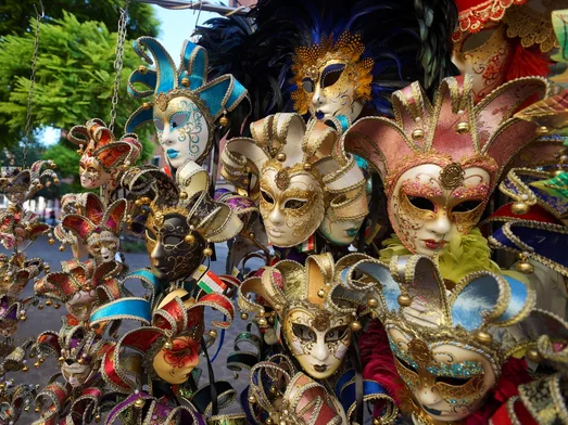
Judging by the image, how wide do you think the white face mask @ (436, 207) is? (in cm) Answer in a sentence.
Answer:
From the image, the width of the white face mask @ (436, 207) is estimated at 16.7cm.
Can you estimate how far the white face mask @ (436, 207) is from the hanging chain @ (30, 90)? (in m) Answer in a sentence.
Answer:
As the crow flies, the hanging chain @ (30, 90) to the white face mask @ (436, 207) is 1.013m.
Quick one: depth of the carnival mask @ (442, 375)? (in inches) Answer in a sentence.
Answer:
The distance between the lens and the carnival mask @ (442, 375) is 22.4in.
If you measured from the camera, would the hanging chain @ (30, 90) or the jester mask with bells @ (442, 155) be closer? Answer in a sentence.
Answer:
Weighing the hanging chain @ (30, 90) against the jester mask with bells @ (442, 155) for camera distance, the nearer is the jester mask with bells.
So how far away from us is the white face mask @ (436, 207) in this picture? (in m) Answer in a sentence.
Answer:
The depth of the white face mask @ (436, 207) is 0.632m.
